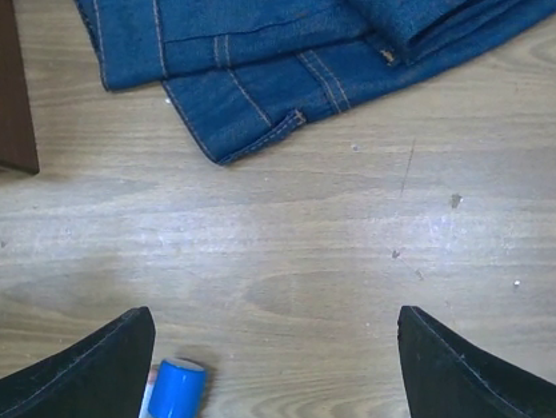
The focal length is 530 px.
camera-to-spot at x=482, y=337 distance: 29.3 cm
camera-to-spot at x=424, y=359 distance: 12.0 cm
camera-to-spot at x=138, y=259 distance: 32.6 cm
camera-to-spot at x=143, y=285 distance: 32.4 cm
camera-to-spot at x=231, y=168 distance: 32.6 cm
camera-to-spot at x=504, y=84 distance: 31.0 cm
